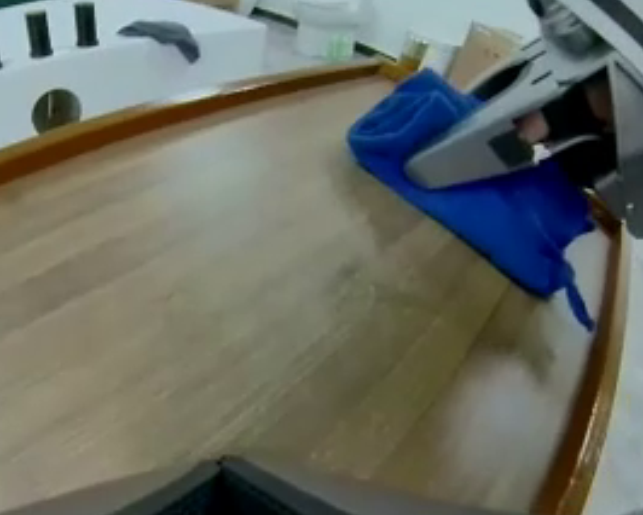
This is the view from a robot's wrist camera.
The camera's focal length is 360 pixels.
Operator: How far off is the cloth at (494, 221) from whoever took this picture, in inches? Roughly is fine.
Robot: 8
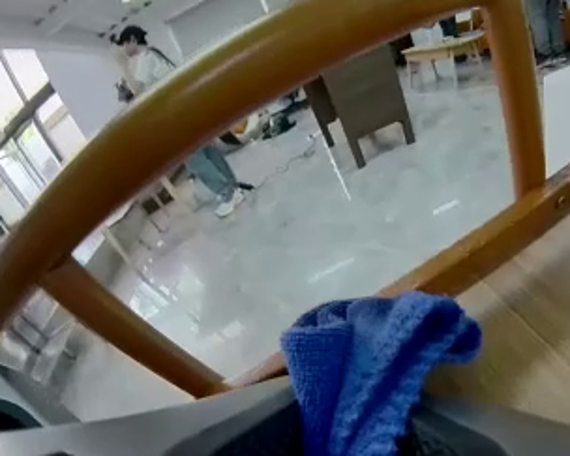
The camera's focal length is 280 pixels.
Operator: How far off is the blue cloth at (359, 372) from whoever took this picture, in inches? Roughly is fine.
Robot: 3
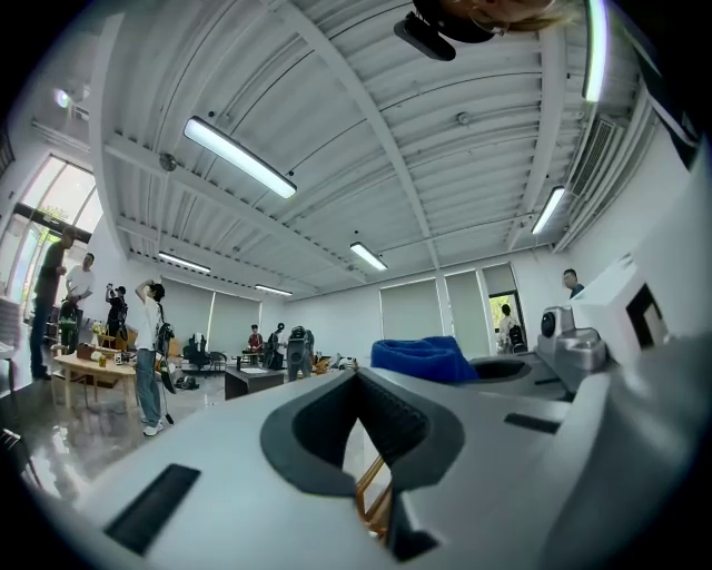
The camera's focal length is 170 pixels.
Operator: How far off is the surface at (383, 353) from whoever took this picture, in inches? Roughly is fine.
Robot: 5
